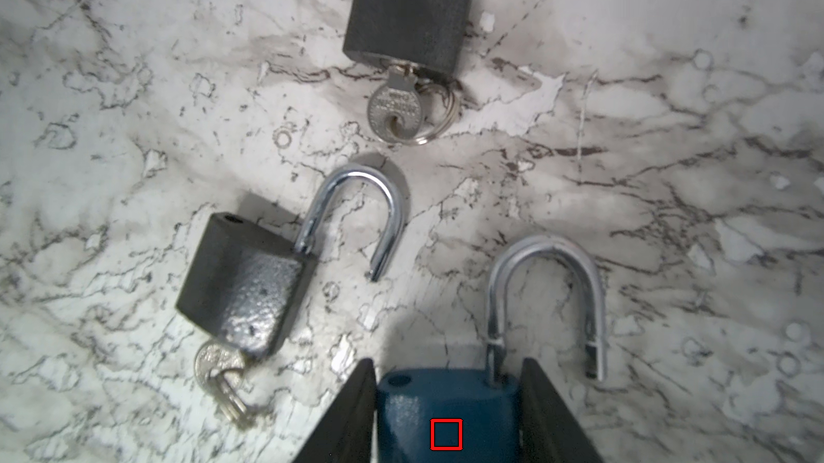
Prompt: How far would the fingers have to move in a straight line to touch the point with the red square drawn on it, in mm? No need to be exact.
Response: 14

